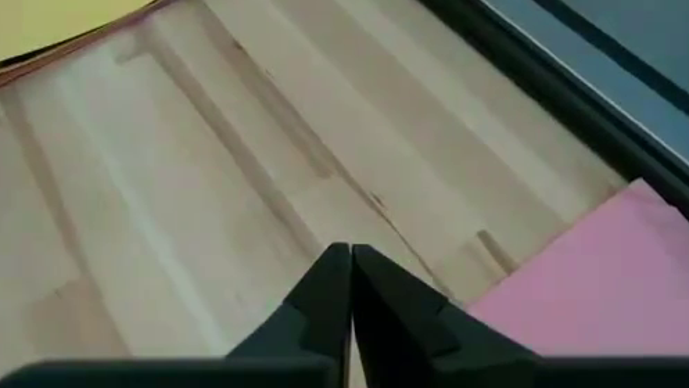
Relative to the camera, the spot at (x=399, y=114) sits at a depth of 32 centimetres.
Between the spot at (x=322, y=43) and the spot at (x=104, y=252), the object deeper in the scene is the spot at (x=322, y=43).
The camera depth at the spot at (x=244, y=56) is 34 centimetres.
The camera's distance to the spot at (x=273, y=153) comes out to 30 centimetres.
